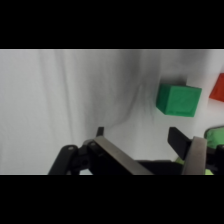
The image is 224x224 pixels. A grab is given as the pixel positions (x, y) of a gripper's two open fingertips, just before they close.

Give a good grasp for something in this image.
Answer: [[168, 116], [176, 80]]

